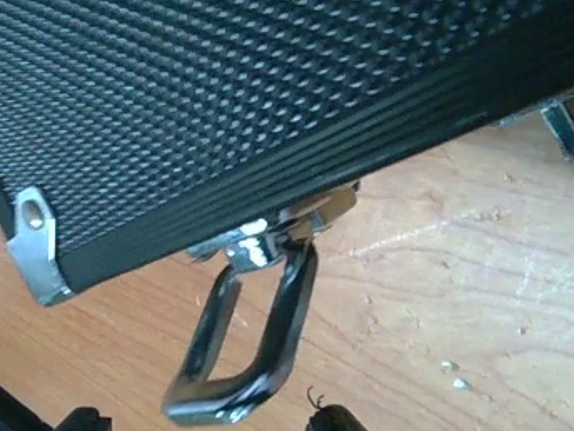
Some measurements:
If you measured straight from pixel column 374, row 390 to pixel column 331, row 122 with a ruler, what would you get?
It comes to 4.4 in.
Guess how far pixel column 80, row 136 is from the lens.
Depth: 4.0 in.
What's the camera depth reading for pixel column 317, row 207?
It's 4.6 in away.
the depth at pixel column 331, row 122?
I'd say 2.9 in.
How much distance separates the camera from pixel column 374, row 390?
Close to 6.7 in.
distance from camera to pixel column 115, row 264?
4.2 in or so.
